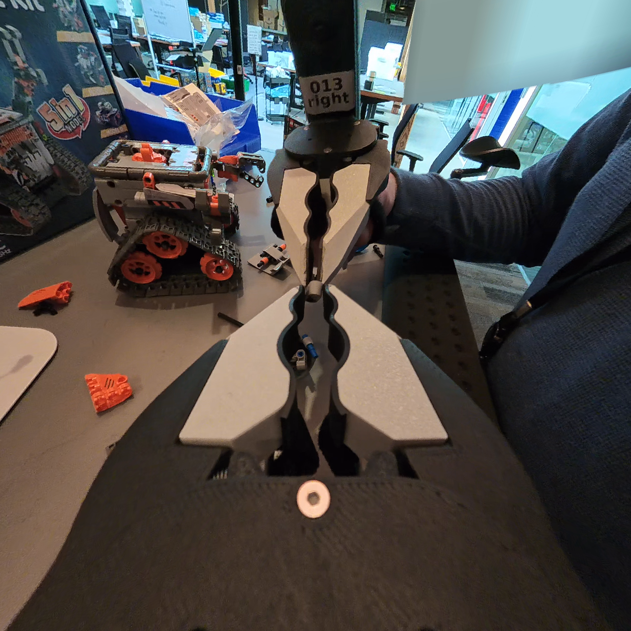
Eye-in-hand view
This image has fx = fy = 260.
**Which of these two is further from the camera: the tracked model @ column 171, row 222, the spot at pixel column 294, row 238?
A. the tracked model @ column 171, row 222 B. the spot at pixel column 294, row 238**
A.

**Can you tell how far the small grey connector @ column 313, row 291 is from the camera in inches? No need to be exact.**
6 inches

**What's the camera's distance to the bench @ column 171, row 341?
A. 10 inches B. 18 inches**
A.

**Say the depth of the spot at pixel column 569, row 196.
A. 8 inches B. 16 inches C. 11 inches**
C.

